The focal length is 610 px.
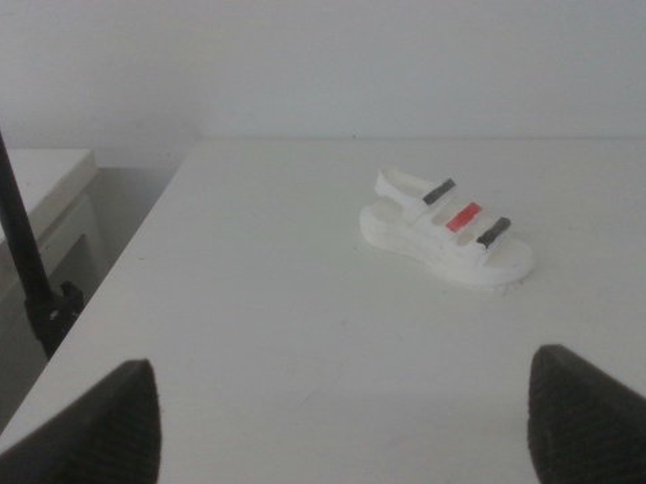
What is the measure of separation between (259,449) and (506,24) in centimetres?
45.4

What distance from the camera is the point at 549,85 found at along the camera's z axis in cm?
59.3

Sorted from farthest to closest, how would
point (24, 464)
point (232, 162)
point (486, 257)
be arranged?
point (232, 162) > point (486, 257) > point (24, 464)

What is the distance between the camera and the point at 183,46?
0.605 metres

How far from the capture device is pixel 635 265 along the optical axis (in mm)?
415

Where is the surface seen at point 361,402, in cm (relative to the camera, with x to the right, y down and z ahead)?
(2.0, 8.5, 32.0)

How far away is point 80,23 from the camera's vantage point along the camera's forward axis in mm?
603

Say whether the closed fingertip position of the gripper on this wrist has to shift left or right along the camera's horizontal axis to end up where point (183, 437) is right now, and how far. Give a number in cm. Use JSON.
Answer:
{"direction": "left", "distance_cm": 7.6}

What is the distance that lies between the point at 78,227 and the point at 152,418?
56.0 cm

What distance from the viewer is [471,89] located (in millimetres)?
601

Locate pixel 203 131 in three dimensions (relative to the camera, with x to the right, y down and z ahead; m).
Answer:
(-0.126, -0.118, 0.649)

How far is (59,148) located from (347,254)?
15.47 inches

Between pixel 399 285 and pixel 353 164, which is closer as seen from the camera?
pixel 399 285

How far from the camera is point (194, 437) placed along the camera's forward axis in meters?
0.307

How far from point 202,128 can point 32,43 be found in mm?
182

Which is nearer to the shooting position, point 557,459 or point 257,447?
point 557,459

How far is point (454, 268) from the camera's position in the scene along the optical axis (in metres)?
0.405

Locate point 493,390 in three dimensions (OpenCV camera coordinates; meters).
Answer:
(0.090, 0.079, 0.322)

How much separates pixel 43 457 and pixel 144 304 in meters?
0.337

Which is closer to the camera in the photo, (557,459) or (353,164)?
(557,459)

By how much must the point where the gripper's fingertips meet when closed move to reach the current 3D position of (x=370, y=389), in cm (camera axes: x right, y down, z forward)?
(1.9, 5.0, 21.0)

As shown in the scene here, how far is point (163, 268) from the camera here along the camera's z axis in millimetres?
448

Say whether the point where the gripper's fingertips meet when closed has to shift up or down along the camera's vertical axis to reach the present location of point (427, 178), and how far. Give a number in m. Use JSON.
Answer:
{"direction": "up", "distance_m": 0.088}

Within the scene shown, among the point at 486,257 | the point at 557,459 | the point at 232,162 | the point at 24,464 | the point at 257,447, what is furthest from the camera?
the point at 232,162

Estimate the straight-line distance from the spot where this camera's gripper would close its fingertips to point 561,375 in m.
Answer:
0.038

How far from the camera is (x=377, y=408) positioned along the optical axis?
1.038 ft

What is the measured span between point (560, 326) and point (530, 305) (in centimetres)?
2.3
